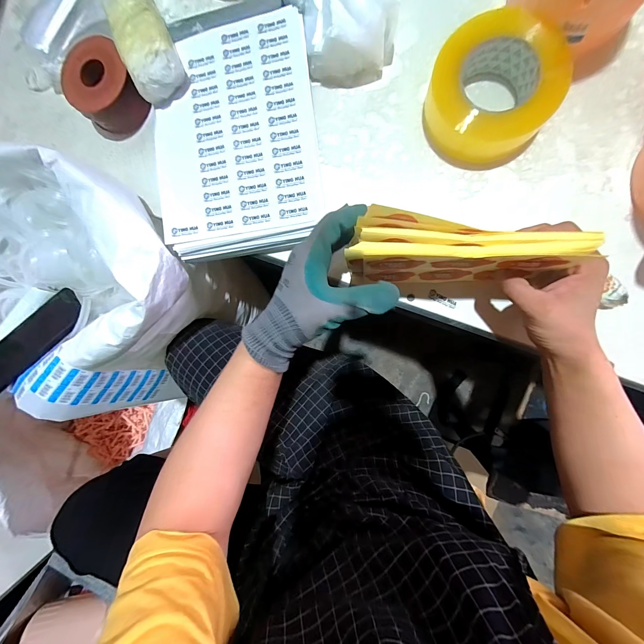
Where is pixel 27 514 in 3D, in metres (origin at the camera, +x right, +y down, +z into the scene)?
(-0.754, 0.494, 0.740)

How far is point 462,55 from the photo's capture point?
30.4 cm

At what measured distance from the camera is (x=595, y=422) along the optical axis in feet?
0.94

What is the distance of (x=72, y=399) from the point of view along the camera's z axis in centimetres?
42.5

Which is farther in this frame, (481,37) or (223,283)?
(223,283)

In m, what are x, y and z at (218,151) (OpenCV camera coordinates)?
(-0.131, -0.215, 0.365)

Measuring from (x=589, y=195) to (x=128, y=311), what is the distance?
0.57 meters

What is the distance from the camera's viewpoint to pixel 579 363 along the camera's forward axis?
0.930ft

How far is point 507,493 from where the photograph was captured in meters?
0.55

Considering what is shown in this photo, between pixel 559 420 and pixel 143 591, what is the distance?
0.42 meters

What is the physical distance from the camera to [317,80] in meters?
0.38

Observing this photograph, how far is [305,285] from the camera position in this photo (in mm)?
261

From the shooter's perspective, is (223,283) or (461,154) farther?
(223,283)

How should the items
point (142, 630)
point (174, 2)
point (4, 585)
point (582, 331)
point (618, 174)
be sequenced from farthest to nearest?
1. point (4, 585)
2. point (174, 2)
3. point (618, 174)
4. point (582, 331)
5. point (142, 630)

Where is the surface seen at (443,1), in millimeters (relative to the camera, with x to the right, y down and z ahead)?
(145, -383, 345)

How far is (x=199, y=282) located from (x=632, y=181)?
1.896ft

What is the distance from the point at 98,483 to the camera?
0.50 meters

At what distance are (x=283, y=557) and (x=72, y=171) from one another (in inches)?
20.97

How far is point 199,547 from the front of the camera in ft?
0.86

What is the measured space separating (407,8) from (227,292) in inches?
18.68

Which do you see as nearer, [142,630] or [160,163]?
[142,630]

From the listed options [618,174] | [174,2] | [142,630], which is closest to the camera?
[142,630]
